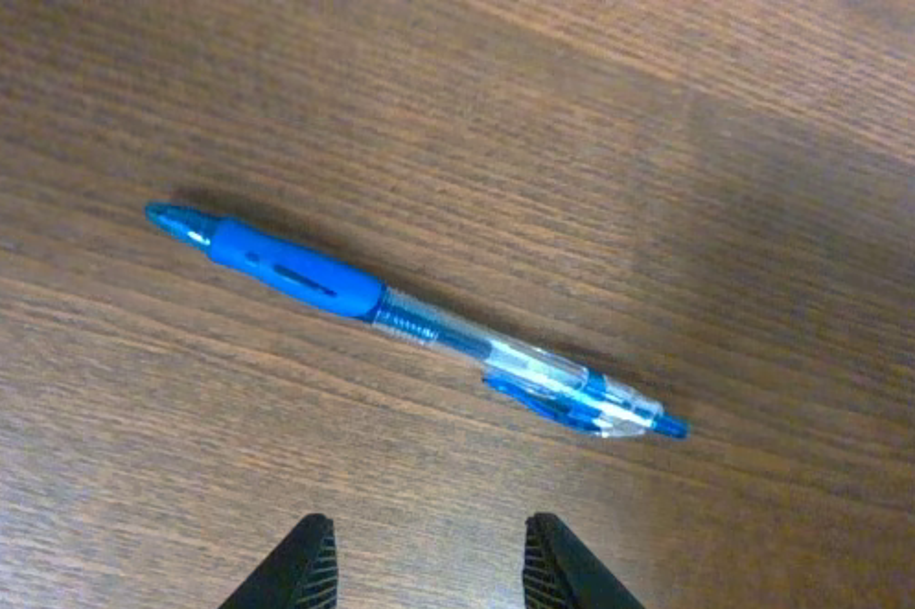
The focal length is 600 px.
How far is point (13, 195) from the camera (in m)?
0.14
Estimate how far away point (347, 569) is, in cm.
15.7
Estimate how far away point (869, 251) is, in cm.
17.5
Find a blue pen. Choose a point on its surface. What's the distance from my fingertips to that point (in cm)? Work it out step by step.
Where the fingertips would meet: pixel (431, 544), depth ≈ 9.5 cm
Blue pen: pixel (577, 396), depth ≈ 15.3 cm
Ahead = object depth − fingertip depth = 15.3 − 9.5 = 5.8 cm
Right of the fingertips ≈ 3.7 cm
Down from the fingertips ≈ -1.7 cm
Total distance = √(ahead² + right² + down²) = √(5.8² + 3.7² + (-1.7)²) = 7.1 cm
